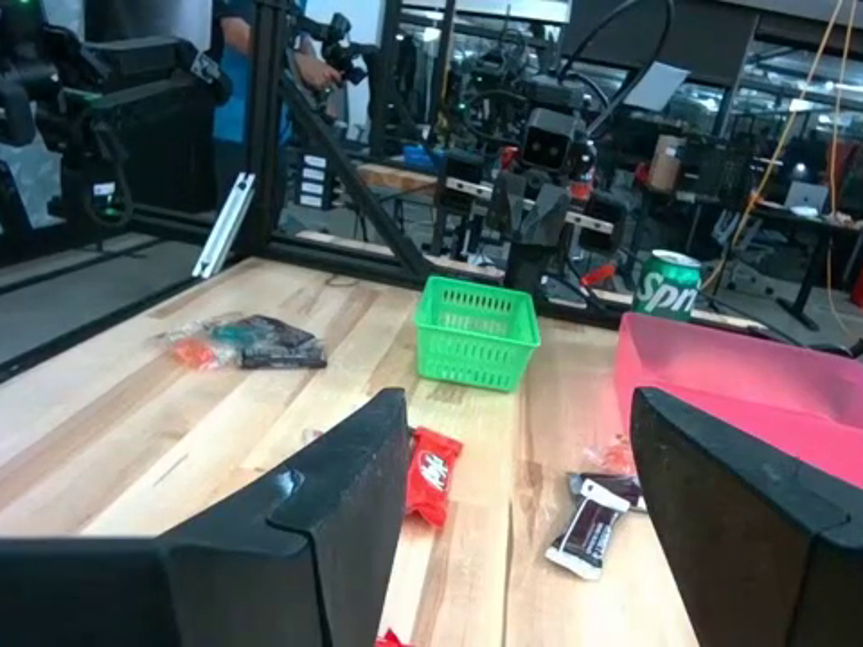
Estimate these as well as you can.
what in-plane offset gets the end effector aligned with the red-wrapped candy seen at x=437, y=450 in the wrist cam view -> Left by 1.6 inches; down by 6.8 inches
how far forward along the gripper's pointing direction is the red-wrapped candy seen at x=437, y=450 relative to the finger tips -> 10.0 inches
